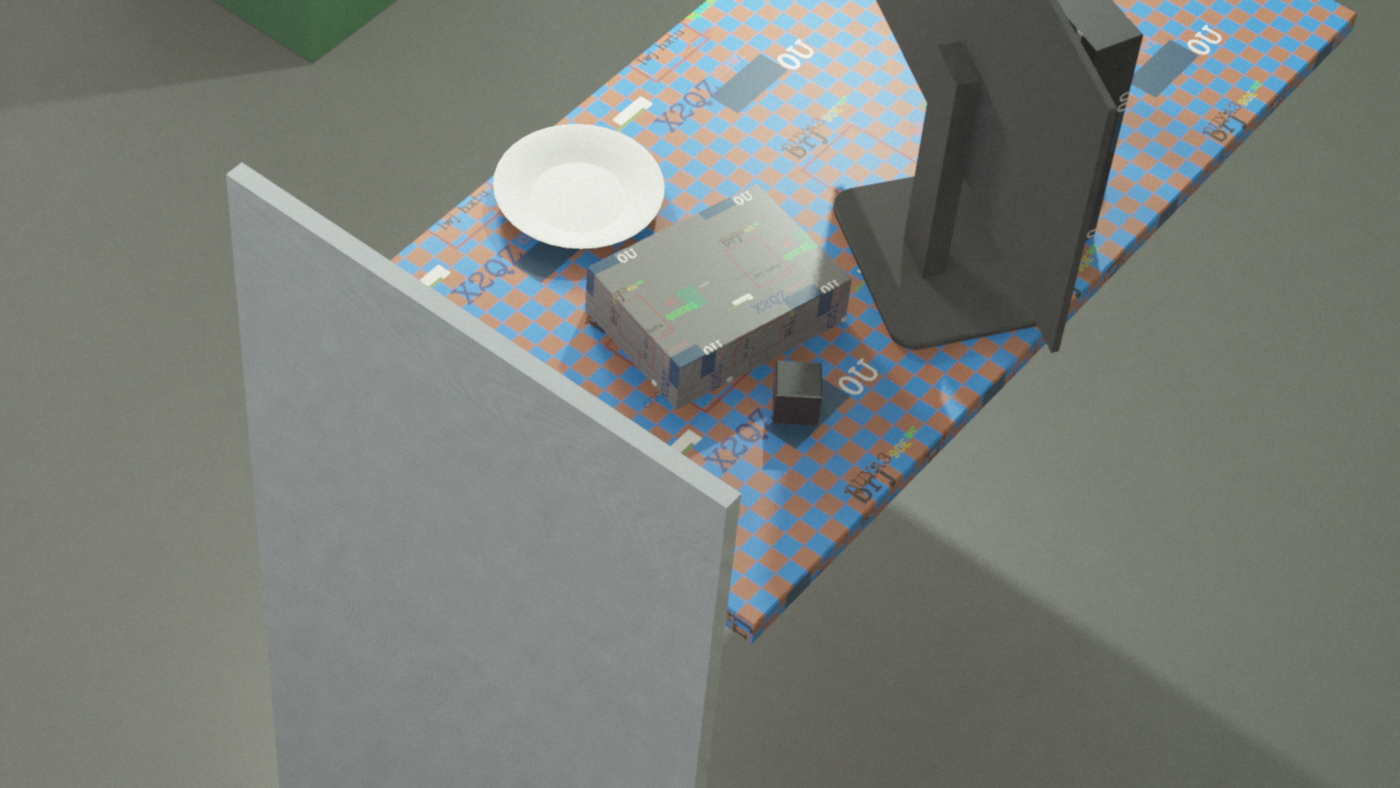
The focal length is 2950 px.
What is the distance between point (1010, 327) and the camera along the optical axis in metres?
2.929

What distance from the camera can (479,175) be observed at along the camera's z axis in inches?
164.52

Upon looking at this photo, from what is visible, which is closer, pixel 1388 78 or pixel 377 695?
pixel 377 695

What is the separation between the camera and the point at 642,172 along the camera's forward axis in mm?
3024

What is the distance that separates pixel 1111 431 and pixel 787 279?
1.182 meters

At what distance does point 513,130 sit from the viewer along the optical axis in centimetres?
424.0

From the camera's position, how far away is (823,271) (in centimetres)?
288.7

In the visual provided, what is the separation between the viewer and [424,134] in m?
4.224

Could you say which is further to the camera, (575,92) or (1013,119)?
(575,92)

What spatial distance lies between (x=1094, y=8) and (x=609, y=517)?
27.91 inches

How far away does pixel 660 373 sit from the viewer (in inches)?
111.73

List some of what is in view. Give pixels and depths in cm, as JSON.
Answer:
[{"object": "plate", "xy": [578, 186], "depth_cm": 302.1}, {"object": "cube", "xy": [797, 393], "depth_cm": 281.1}]

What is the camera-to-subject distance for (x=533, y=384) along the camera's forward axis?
8.247 feet

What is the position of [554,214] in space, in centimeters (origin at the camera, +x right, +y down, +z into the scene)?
(-14.8, -18.2, 299.4)

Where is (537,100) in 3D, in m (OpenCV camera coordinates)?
(-0.236, -0.426, 4.282)

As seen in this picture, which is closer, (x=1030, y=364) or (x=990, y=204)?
(x=990, y=204)

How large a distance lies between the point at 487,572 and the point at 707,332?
12.27 inches

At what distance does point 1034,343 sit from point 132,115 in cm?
174.8
